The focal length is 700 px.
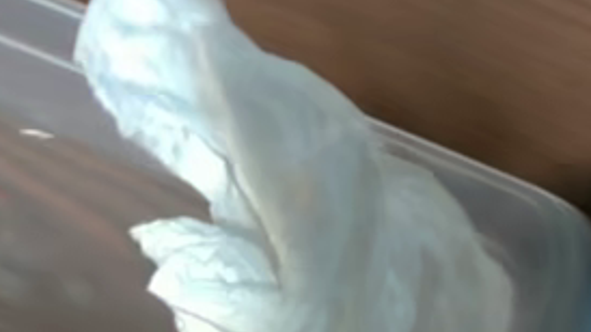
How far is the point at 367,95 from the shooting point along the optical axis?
1.072 feet

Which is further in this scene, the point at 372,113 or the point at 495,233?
the point at 372,113

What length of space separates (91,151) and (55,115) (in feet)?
0.07

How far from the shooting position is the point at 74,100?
0.912 feet

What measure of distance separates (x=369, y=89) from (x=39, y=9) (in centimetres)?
15.7

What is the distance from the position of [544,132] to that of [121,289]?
0.20 metres

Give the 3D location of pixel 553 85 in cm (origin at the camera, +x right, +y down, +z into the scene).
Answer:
(12.3, -3.8, 33.4)

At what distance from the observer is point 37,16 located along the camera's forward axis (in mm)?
224

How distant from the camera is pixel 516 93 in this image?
13.05 inches

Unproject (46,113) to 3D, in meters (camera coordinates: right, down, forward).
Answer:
(-0.104, -0.022, 0.296)

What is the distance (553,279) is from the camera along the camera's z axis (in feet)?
0.65

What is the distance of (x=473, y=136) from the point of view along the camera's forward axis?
0.32 m

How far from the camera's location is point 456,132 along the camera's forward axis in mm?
321

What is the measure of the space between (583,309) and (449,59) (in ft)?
0.57

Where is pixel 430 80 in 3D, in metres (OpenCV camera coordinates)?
(0.063, -0.040, 0.332)

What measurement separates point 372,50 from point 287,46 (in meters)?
0.04

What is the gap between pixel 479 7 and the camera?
351 millimetres

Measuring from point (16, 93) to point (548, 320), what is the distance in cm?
22.1

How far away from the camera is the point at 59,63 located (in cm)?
24.8
